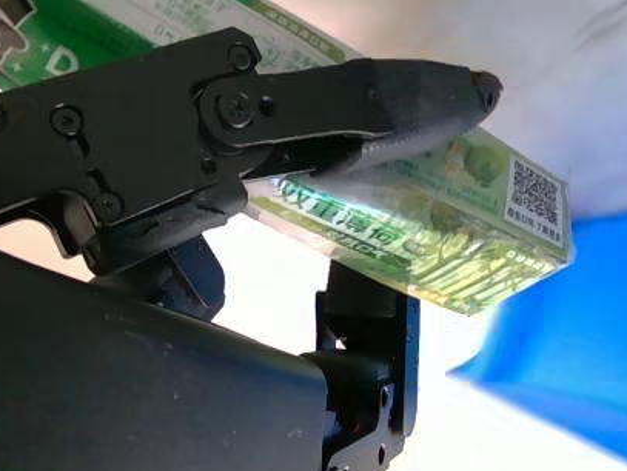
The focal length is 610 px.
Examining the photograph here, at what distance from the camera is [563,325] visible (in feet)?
0.683

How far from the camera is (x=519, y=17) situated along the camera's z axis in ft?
0.493

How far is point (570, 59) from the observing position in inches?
6.16

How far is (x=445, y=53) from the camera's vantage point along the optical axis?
0.568 feet

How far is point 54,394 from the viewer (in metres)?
0.059

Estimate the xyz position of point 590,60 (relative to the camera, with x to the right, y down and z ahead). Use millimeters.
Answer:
(70, -44, 154)

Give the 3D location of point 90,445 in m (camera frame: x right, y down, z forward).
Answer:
(-0.023, 0.022, 0.062)

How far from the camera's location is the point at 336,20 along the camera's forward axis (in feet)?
0.577

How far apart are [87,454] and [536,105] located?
0.520 feet

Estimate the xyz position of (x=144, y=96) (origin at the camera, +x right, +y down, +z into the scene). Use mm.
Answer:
(-23, -19, 80)

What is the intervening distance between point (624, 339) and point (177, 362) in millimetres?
155

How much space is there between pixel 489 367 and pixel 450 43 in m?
0.122

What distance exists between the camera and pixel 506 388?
0.218 metres

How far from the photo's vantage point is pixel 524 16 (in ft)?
0.489

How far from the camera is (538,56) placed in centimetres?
16.0
